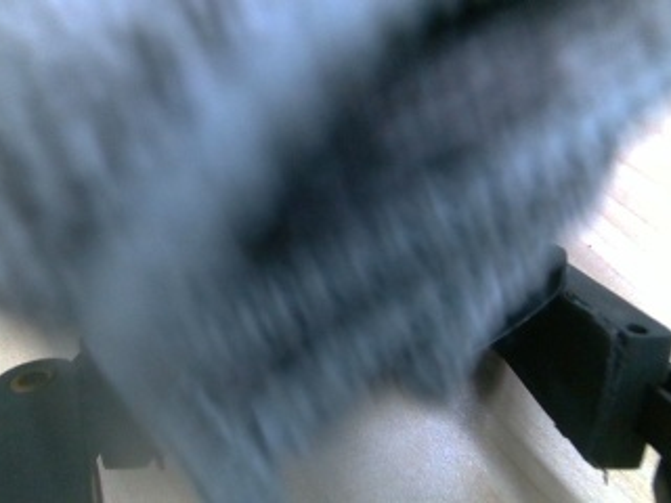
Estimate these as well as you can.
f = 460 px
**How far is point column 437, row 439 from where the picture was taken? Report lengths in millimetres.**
94

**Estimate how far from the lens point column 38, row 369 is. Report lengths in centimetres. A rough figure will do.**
6

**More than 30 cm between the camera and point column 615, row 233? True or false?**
false

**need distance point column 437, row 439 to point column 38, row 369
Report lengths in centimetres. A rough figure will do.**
7

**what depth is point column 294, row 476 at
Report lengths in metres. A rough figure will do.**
0.08

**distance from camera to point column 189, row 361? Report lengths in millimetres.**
66

